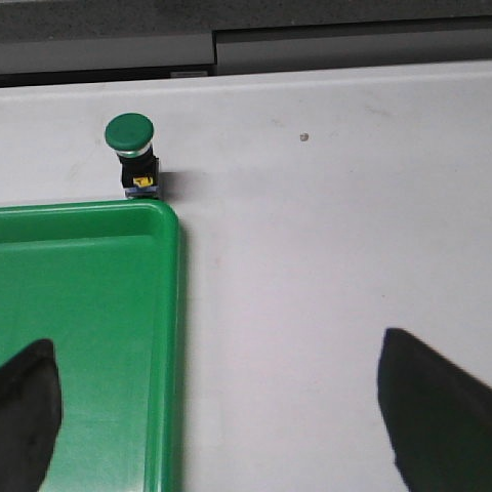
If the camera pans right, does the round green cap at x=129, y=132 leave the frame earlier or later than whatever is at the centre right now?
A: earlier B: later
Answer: A: earlier
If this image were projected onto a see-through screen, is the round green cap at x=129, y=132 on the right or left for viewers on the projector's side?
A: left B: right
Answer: A: left
